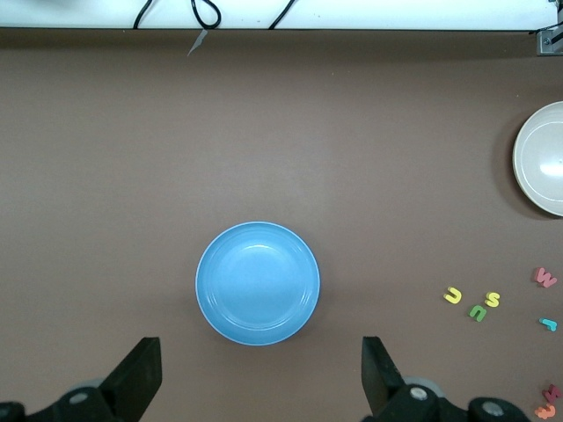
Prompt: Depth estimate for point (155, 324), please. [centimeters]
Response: 55.7cm.

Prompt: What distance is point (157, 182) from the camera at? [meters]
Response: 0.564m.

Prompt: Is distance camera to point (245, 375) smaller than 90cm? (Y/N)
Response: Y.

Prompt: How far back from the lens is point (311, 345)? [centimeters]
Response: 56.6cm.

